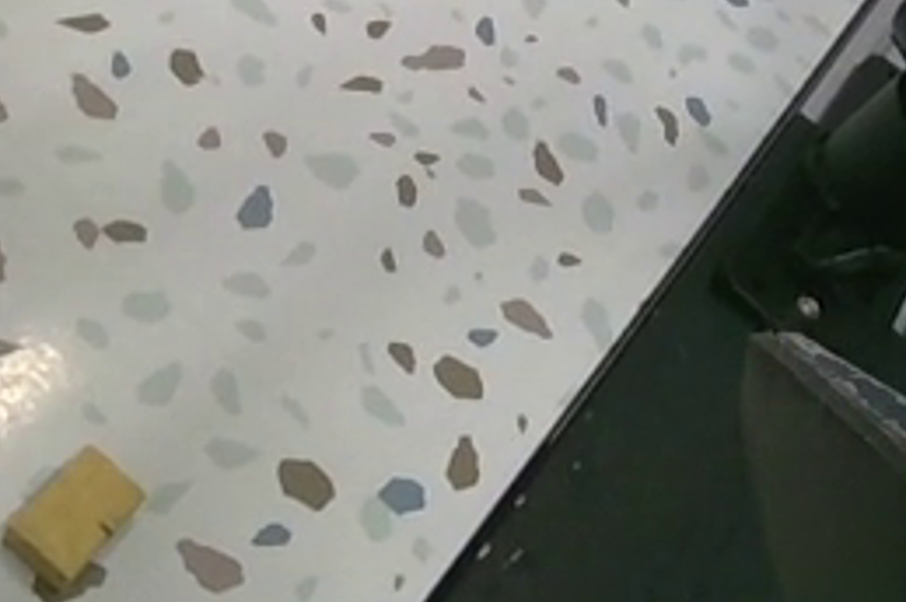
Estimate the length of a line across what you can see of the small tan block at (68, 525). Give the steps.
Actual size ≈ 3.3 cm
Edge pixels: (28, 566), (120, 474)
Size in the image = √((120 − 28)² + (566 − 474)²) = 130 px
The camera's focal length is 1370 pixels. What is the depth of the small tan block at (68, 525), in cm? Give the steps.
Depth = focal length × actual size ÷ size in the image = 1370 × 3.3 ÷ 130 = 34.8 cm
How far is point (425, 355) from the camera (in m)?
0.459
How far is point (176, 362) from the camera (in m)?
0.417
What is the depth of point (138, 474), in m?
0.391
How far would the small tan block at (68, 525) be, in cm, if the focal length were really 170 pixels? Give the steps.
Depth = focal length × actual size ÷ size in the image = 170 × 3.3 ÷ 130 = 4.3 cm
